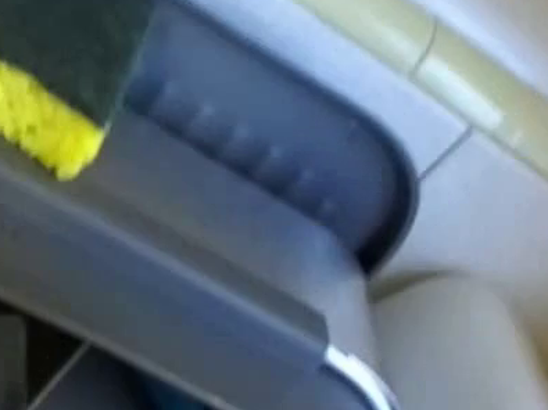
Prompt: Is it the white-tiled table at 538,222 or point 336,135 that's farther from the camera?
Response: The white-tiled table at 538,222

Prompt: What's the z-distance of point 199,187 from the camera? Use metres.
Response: 0.276 m

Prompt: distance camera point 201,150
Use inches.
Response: 12.1 in

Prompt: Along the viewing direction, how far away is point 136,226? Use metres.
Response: 0.236 m

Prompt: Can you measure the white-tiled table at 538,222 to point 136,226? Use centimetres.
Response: 19.7 cm

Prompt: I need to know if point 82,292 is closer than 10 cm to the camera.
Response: No

